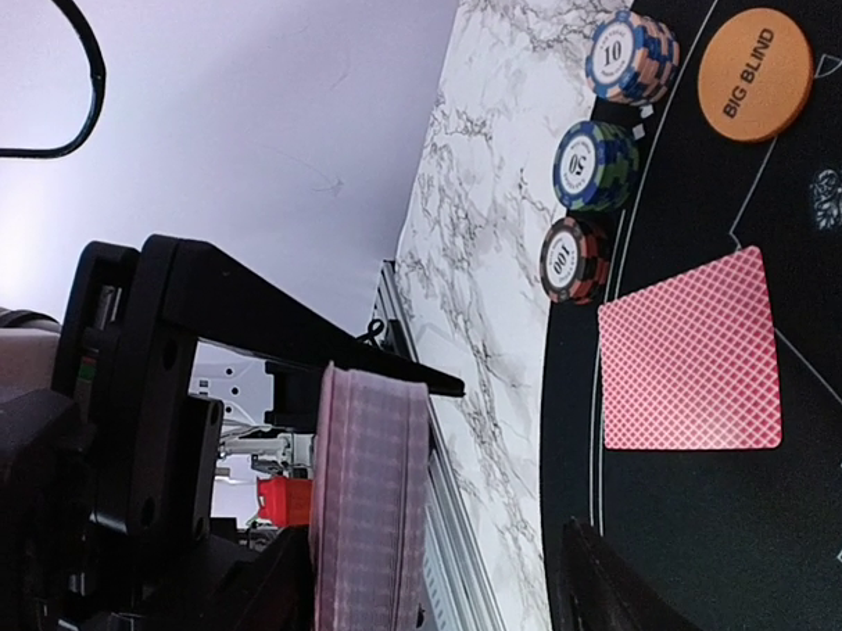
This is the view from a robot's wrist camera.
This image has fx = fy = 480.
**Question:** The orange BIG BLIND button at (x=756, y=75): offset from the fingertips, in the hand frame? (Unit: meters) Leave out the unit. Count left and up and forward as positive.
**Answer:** [-0.105, +0.104, +0.078]

